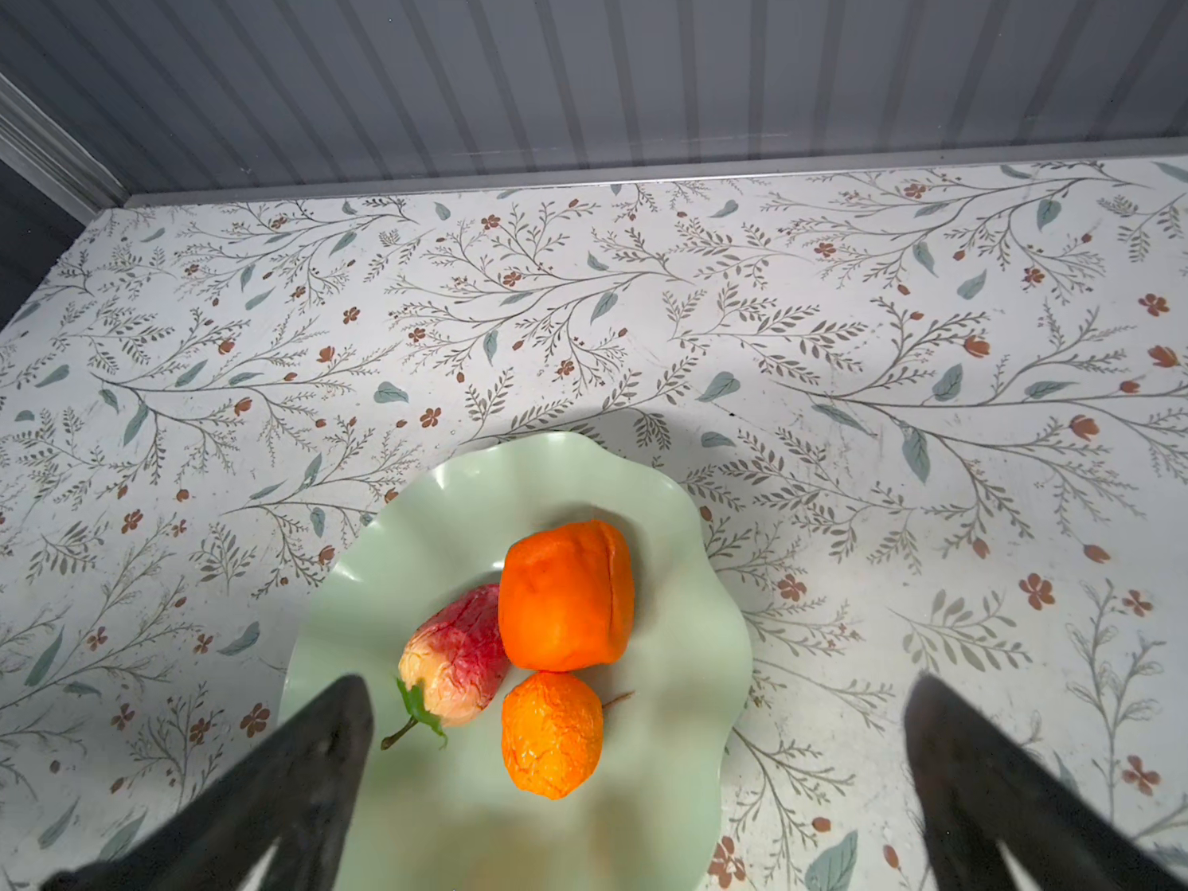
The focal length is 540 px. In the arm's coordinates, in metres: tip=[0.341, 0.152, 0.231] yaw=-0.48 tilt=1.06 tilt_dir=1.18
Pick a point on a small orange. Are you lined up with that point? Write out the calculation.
Small orange: pixel (552, 709)
Where the gripper would land, going straight down: (694, 747)
Offset right in the picture ≈ -0.066 m
Offset up in the picture ≈ 0.015 m
Picture right, in the arm's axes = (cos(yaw), sin(yaw)) = (cos(-0.48), sin(-0.48)) = (0.887, -0.462)
Picture up, in the arm's axes = (-sin(yaw), cos(yaw)) = (0.462, 0.887)
Move = offset right · picture right + offset up · picture up = -0.066 · (0.887, -0.462) + 0.015 · (0.462, 0.887) = (-0.052, 0.044) m
Goal = tip + move = (0.341, 0.152) + (-0.052, 0.044) = (0.289, 0.196) m
Distance to move = √((-0.052)² + 0.044²) = 0.068 m
Lined up (within 0.02 m)? 0.068 ≥ 0.02, so no
